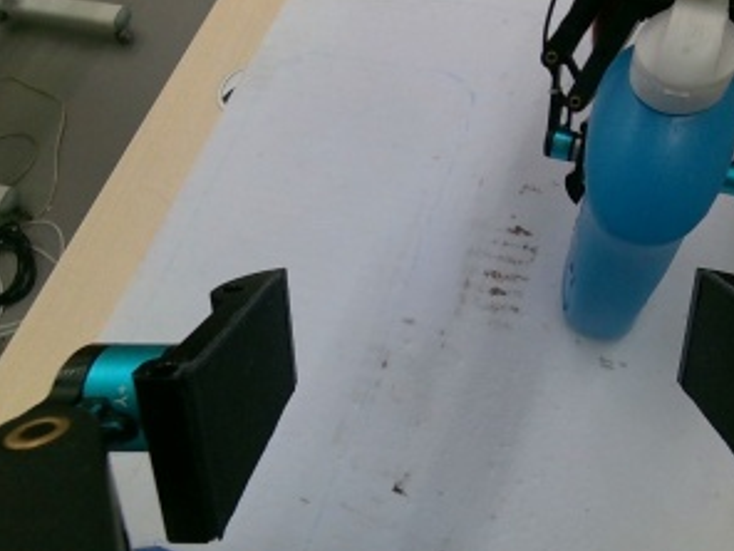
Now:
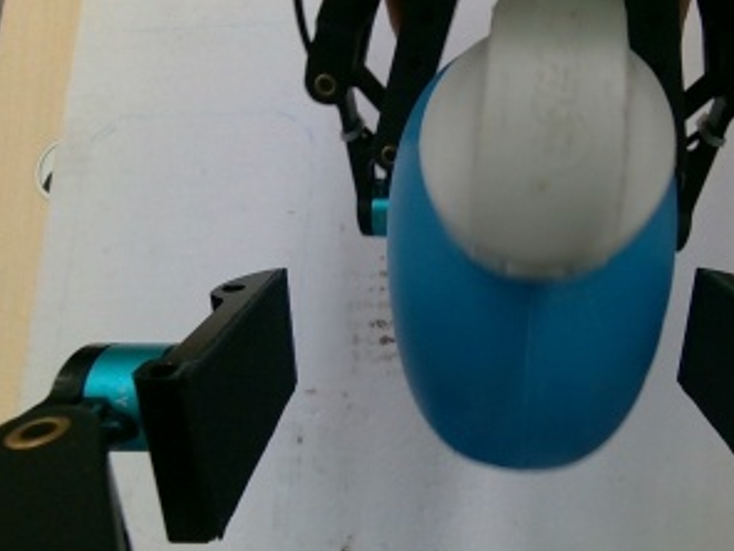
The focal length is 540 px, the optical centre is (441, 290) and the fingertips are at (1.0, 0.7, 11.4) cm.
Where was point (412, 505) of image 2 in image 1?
[481, 459]
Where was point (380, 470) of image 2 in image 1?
[456, 415]
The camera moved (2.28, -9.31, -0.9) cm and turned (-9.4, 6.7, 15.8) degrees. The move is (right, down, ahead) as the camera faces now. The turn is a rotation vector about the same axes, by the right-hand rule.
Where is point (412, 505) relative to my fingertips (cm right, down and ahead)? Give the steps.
In image 1: (481, 459)
Lens distortion: small
Without the rotation = (481, 459) rotated by (9.4, -6.7, -15.8) degrees = (449, 358)
Disparity in y = 358 - 505 = -147 px
Pixels from centre = 358 - 290 = 68 px
Depth = (focal length * move down - pixels from centre * move ahead) / disparity = (540 * (-9.31) - 68 * (-0.9)) / (-147) = (-5027.4 - (-61.2)) / (-147) = -4966.2 / (-147) = 33.8 cm
Right of the camera = (x - centre x) * depth / focal length = (412 - 441) * 33.8 / 540 = -1.8 cm
Down from the camera = (y - centre y) * depth / focal length = (505 - 290) * 33.8 / 540 = 13.5 cm
Offset = (right, down, depth) - fingertips = (-1.8, 13.5, 33.8) - (1.0, 0.7, 11.4) = (-2.8, 12.8, 22.4) cm
Is that point where the fingertips would close? no
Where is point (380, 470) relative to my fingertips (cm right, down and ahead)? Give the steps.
In image 1: (456, 415)
Lens distortion: small
Without the rotation = (456, 415) rotated by (9.4, -6.7, -15.8) degrees = (415, 325)
Disparity in y = 325 - 470 = -145 px
Pixels from centre = 325 - 290 = 35 px
Depth = (focal length * move down - pixels from centre * move ahead) / disparity = (540 * (-9.31) - 35 * (-0.9)) / (-145) = (-5027.4 - (-31.5)) / (-145) = -4995.9 / (-145) = 34.5 cm
Right of the camera = (x - centre x) * depth / focal length = (380 - 441) * 34.5 / 540 = -3.9 cm
Down from the camera = (y - centre y) * depth / focal length = (470 - 290) * 34.5 / 540 = 11.5 cm
Offset = (right, down, depth) - fingertips = (-3.9, 11.5, 34.5) - (1.0, 0.7, 11.4) = (-4.9, 10.8, 23.1) cm
Is that point where the fingertips would close? no
